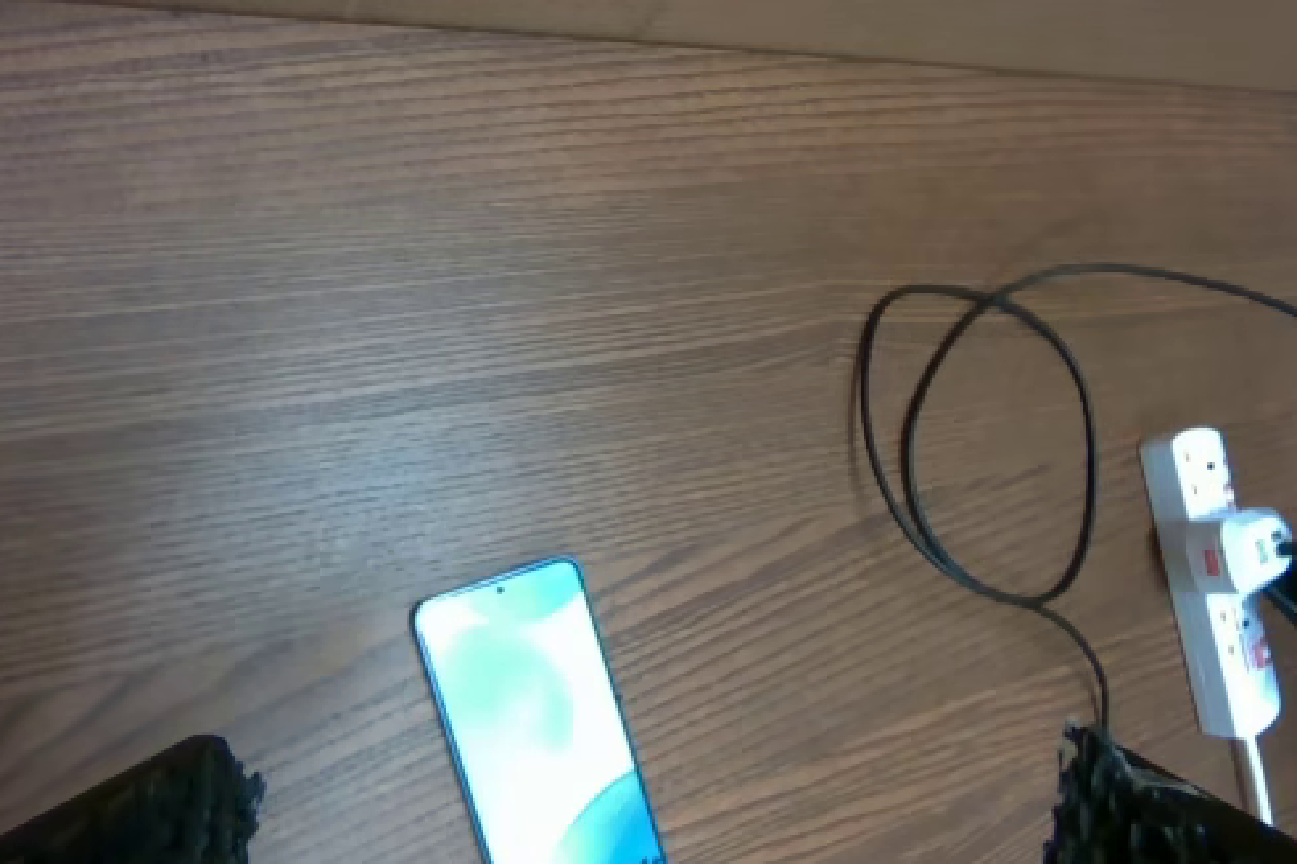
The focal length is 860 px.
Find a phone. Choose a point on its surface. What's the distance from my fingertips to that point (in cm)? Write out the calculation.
Where the fingertips would meet: pixel (651, 781), depth ≈ 9.5 cm
Phone: pixel (508, 635), depth ≈ 36.7 cm
Ahead = object depth - fingertip depth = 36.7 - 9.5 = 27.2 cm
Right of the fingertips ≈ -6.4 cm
Down from the fingertips ≈ 3.4 cm
Distance = √(ahead² + right² + down²) = √(27.2² + (-6.4)² + 3.4²) = 28.1 cm
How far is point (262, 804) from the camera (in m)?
0.327
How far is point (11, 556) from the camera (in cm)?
30.0
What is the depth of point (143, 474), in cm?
32.1
